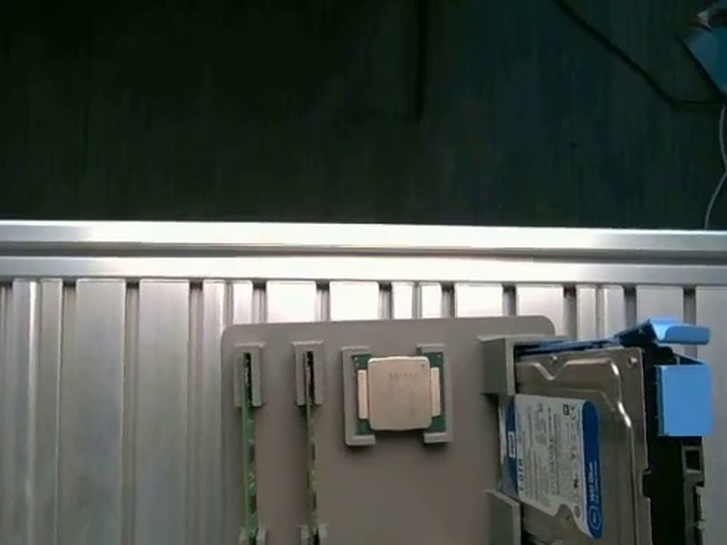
Operator: Let's figure out how wide the square silver processor @ [399, 389] is. I need it in cm. Roughly is fine.
Robot: 5 cm.
Operator: What's the camera depth reading for the square silver processor @ [399, 389] (cm)? Roughly is fine.
Robot: 34 cm.
